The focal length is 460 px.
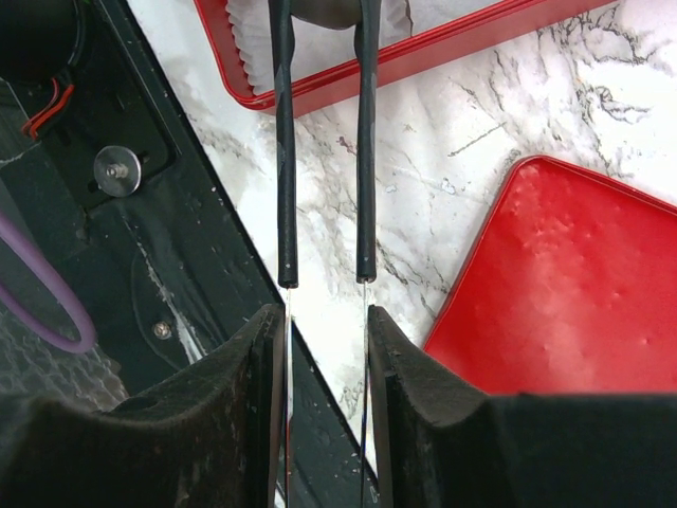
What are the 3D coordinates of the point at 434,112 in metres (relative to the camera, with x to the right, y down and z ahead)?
(0.050, -0.074, 0.241)

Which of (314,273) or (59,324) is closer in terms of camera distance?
(314,273)

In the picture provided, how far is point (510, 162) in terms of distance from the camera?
0.787ft

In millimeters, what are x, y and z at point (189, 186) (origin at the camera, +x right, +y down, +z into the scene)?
(-87, -39, 271)

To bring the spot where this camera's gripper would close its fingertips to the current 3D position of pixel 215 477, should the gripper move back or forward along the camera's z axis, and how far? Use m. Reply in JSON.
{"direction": "back", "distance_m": 0.083}

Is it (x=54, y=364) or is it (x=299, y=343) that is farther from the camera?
(x=54, y=364)

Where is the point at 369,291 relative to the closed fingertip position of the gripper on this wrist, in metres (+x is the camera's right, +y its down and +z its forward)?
(0.022, 0.002, 0.117)

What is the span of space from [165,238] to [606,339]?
0.26 meters

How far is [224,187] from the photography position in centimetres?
26.7

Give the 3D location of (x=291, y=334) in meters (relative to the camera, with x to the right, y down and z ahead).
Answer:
(-0.028, 0.049, 0.279)

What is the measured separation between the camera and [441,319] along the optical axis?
0.843 feet

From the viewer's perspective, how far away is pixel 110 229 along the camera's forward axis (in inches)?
11.08

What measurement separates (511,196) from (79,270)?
262 mm

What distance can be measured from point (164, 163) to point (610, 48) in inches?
9.54

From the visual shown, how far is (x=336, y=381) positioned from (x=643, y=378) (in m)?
0.17

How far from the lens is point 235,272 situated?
0.28 meters

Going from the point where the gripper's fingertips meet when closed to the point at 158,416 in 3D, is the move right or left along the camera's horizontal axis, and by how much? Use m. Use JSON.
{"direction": "left", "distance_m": 0.021}

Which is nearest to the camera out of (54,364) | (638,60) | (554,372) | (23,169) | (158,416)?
(158,416)

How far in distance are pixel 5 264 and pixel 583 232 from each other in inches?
13.79

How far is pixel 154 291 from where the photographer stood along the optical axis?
0.935 ft

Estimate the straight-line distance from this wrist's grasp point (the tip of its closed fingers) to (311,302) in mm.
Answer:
125

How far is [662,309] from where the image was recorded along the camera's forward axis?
240mm

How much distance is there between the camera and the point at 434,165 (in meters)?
0.25

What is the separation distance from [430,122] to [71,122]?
0.21 meters

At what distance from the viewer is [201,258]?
278mm

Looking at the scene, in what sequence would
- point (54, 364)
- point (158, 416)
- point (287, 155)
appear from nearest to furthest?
point (158, 416) → point (287, 155) → point (54, 364)

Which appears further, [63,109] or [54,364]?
[54,364]
